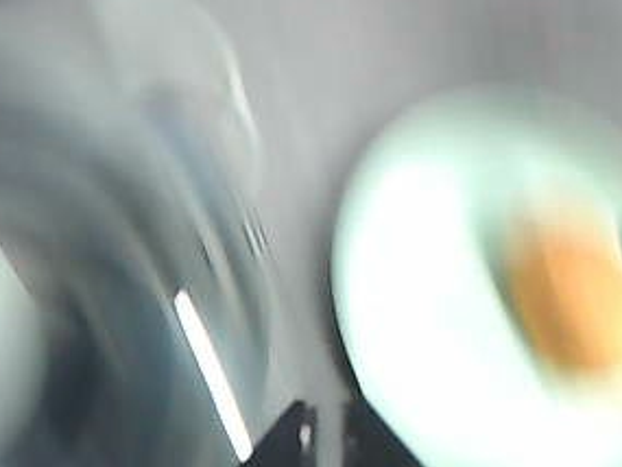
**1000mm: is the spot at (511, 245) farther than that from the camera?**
No

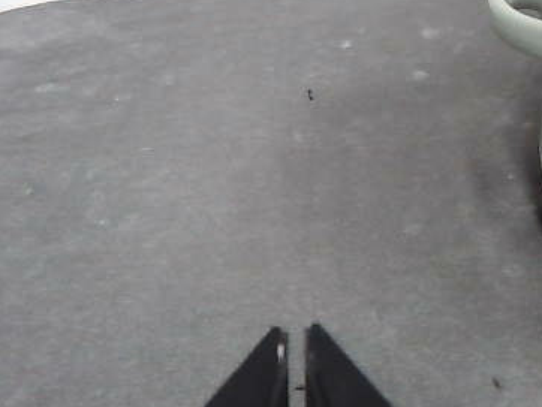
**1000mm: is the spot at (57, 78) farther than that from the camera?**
No

